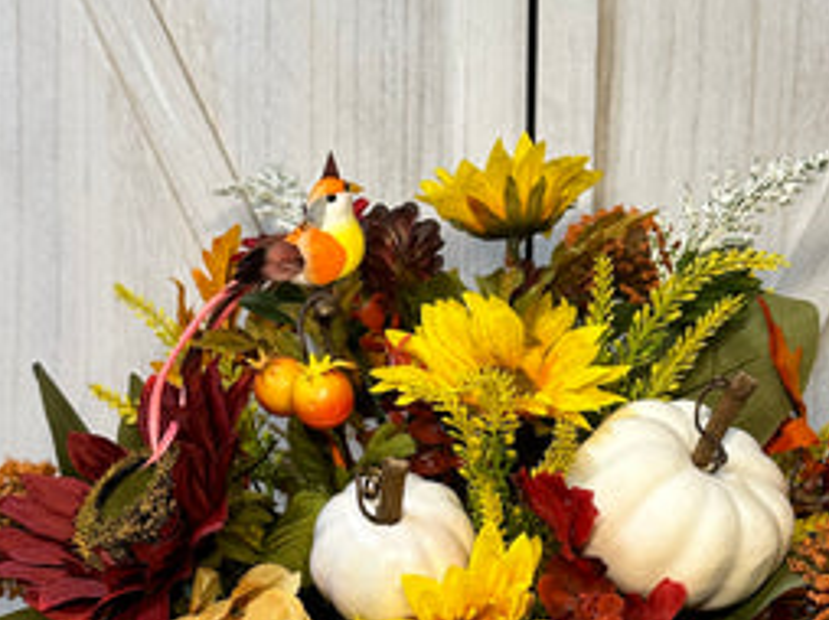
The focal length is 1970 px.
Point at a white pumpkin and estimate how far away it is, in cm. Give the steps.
Location: (683, 504)
Opposite edges: (585, 442), (775, 566)
Apparent size = sqrt((775 - 585)^2 + (566 - 442)^2) = 227 px
True size: about 10.9 cm
Distance = focal length * true size / apparent size = 1970 * 10.9 / 227 = 94.6 cm
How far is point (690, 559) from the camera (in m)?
0.936
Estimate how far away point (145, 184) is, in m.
1.306
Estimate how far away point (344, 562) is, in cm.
92.6
